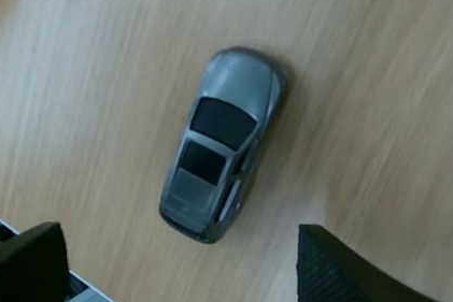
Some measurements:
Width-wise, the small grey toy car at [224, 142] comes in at 0.025 m.
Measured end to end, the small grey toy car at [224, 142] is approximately 0.066 m.
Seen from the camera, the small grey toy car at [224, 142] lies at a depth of 0.132 m.
